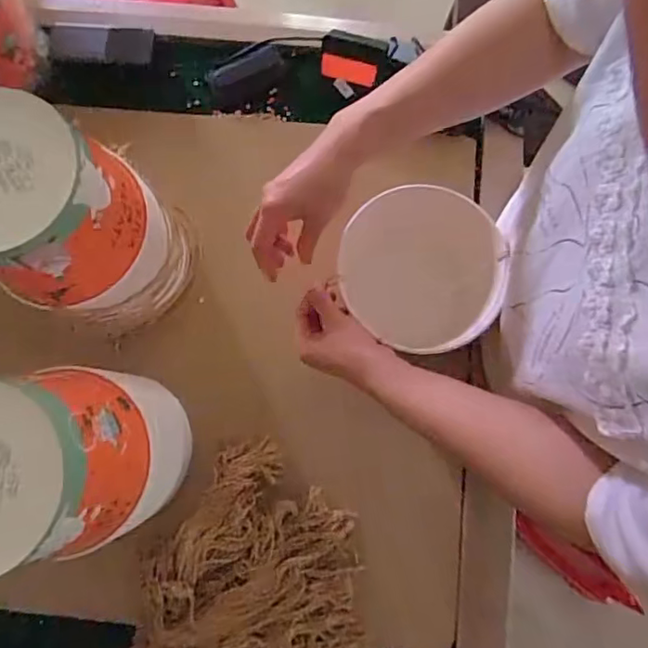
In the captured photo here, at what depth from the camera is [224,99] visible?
707 millimetres

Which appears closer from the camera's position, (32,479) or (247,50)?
(32,479)

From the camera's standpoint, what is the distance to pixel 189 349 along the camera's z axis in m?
0.683

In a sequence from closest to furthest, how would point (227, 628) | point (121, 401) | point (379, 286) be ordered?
1. point (121, 401)
2. point (227, 628)
3. point (379, 286)

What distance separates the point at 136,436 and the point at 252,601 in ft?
0.734

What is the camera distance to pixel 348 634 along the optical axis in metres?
0.604

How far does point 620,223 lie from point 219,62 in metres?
0.543

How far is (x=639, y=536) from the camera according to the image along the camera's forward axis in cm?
35.0

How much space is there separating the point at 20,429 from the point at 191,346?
306mm

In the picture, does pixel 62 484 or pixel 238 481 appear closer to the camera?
pixel 62 484

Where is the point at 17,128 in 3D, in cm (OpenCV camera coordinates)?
(-23.3, -14.9, 41.4)

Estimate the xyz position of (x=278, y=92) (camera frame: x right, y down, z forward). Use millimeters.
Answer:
(-60, -299, 709)

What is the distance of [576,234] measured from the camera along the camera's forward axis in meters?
0.381

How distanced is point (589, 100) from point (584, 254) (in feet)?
0.360

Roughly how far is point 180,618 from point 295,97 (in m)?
0.609

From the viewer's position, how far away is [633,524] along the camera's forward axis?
1.179 ft

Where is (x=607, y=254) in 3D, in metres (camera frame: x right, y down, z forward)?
(0.172, -0.043, 0.345)

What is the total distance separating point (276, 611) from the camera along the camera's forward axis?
1.885 feet

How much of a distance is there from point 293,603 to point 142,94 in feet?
2.015

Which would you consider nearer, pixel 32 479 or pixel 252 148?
pixel 32 479

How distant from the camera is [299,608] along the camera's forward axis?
1.910 feet

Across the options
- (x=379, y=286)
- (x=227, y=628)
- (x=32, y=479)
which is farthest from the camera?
(x=379, y=286)

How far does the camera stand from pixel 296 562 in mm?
595
